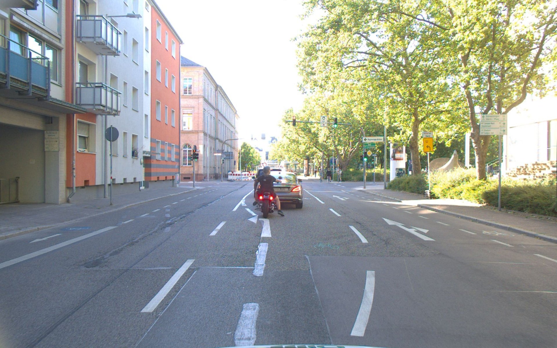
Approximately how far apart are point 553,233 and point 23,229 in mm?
13479

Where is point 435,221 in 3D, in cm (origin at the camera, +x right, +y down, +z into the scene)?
(483, 152, 1483)

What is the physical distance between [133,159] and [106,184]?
506cm

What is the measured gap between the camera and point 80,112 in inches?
736

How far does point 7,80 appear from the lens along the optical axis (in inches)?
503

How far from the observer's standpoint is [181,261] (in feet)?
26.1

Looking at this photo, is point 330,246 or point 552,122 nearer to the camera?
point 330,246

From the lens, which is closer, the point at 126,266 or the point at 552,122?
the point at 126,266

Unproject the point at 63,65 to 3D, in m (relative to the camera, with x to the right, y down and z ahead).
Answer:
(-8.98, -4.13, 19.12)

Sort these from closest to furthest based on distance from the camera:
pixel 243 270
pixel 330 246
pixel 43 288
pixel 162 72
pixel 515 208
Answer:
pixel 43 288 < pixel 243 270 < pixel 330 246 < pixel 515 208 < pixel 162 72

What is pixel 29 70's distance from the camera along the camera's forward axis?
1382 centimetres

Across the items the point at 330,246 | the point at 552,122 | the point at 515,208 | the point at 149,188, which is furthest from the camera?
the point at 552,122

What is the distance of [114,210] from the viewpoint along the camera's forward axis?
723 inches

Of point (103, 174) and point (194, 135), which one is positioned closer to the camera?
point (103, 174)

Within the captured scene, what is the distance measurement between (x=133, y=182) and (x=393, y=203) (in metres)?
15.8

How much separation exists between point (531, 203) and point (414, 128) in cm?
1572

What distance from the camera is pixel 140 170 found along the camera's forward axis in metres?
29.5

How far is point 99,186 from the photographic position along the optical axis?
23093 millimetres

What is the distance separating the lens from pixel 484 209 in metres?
18.3

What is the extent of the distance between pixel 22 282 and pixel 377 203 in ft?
60.4

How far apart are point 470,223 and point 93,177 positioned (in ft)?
53.9

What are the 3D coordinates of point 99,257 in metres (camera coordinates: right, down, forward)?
(-3.38, 1.51, 8.62)

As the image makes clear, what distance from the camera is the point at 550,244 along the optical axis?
1070 centimetres
